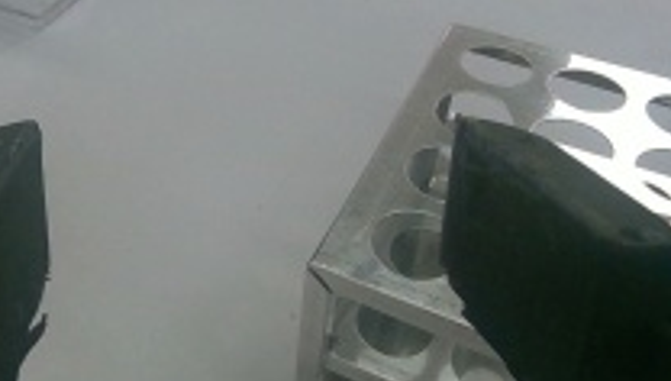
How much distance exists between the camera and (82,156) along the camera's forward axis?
0.264 metres

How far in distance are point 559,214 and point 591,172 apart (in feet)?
0.039

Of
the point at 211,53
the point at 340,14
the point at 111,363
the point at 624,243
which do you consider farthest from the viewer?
the point at 340,14

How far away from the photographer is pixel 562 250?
8.3cm

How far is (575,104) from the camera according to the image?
0.645 ft

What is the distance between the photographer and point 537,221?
88 millimetres

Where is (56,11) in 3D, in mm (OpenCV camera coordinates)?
(-137, -88, 325)

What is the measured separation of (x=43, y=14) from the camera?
31.9 cm

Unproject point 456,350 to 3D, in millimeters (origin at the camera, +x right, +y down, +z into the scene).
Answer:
(26, 35, 163)

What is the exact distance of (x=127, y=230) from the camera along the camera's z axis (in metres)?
0.241

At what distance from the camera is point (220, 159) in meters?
0.271

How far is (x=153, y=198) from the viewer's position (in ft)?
0.830

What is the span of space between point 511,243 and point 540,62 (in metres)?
0.122

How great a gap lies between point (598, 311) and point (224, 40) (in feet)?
0.890

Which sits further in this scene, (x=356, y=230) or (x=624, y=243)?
(x=356, y=230)

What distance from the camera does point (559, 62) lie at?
204 mm

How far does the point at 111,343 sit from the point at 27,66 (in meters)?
0.155

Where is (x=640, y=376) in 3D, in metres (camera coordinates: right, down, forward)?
(0.031, 0.020, 0.082)

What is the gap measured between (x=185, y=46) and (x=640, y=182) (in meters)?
0.210

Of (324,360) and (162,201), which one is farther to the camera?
(162,201)

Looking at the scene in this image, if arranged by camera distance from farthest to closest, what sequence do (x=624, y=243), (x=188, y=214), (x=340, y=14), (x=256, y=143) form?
1. (x=340, y=14)
2. (x=256, y=143)
3. (x=188, y=214)
4. (x=624, y=243)

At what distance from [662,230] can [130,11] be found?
0.997 feet

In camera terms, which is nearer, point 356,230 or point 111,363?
point 356,230
